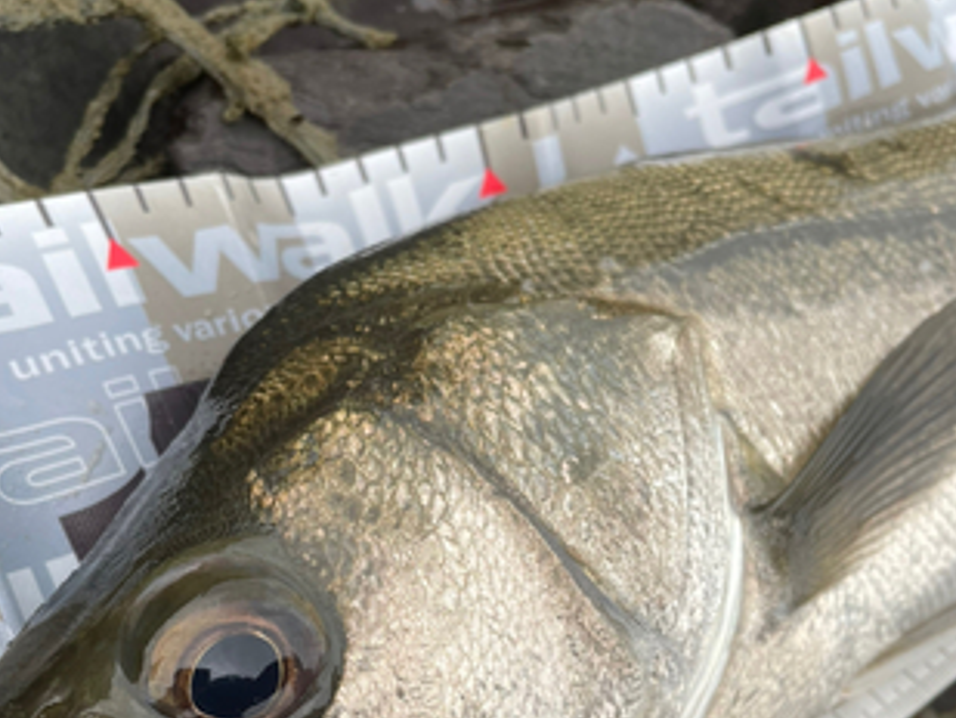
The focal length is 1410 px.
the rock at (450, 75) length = 15.5 centimeters
